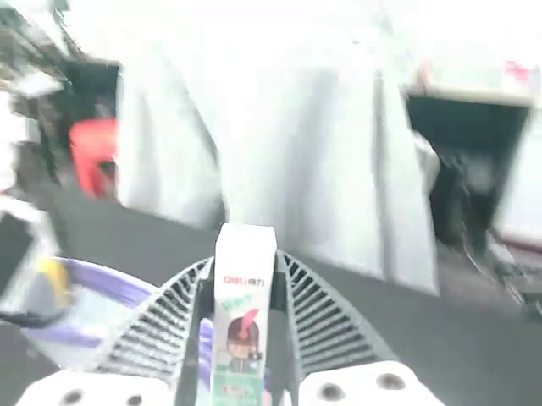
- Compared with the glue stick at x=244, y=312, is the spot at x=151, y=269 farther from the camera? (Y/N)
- Y
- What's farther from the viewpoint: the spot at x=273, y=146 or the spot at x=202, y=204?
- the spot at x=202, y=204
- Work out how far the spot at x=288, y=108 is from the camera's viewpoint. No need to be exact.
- The spot at x=288, y=108 sits about 536 mm away.
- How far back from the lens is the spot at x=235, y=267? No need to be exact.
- The spot at x=235, y=267 sits about 118 mm away.
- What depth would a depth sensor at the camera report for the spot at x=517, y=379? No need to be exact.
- Approximately 341 mm.
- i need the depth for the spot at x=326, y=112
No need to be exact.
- About 525 mm.
